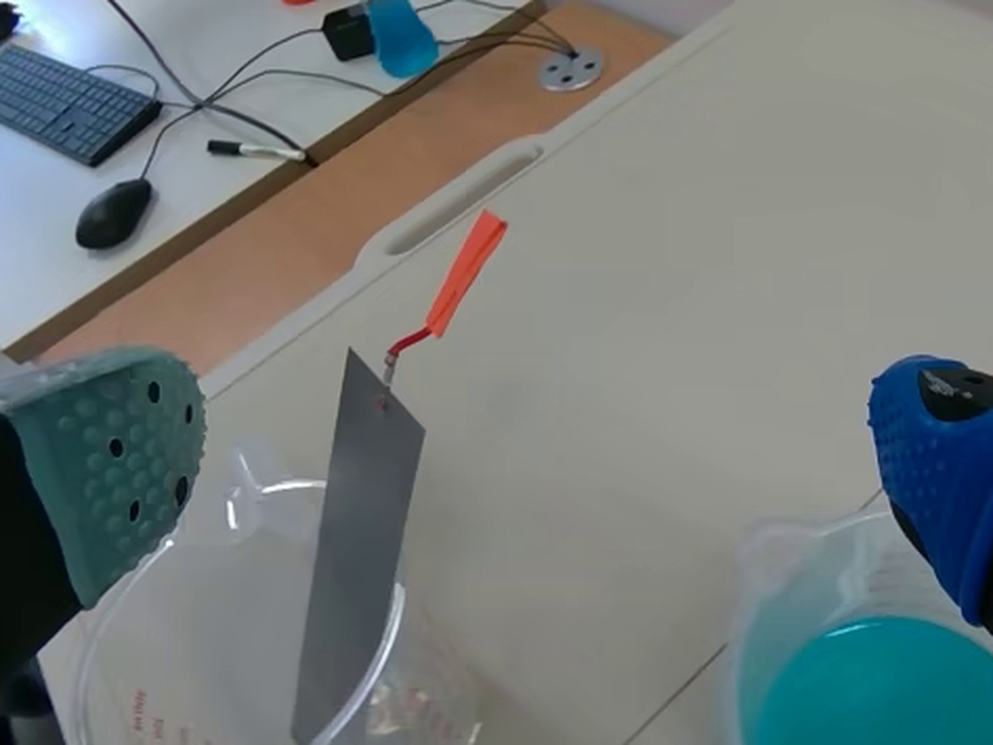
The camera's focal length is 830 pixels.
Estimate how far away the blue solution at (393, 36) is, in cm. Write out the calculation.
True span ≈ 5.9 cm
Edges: (377, 48), (420, 18)
Span in pixels = sqrt((420 - 377)^2 + (48 - 18)^2) = 52 px
Depth = focal length * true span / span in pixels = 830 * 5.9 / 52 = 94.2 cm
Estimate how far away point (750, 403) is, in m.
0.330
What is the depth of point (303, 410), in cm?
37.6
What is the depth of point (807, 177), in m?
0.398
